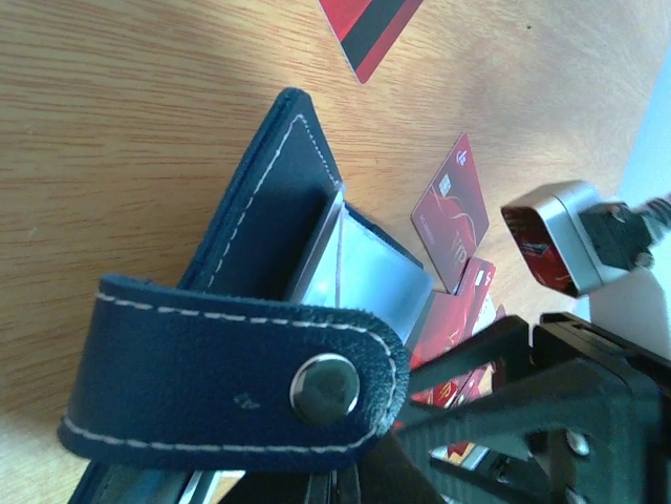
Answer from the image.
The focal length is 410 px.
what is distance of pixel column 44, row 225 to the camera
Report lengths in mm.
82 mm
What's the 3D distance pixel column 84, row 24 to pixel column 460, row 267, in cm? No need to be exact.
22 cm
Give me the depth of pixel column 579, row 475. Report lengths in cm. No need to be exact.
14 cm
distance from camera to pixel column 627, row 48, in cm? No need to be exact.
39 cm
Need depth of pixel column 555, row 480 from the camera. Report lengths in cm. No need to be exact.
14 cm
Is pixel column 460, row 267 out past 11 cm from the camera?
Yep
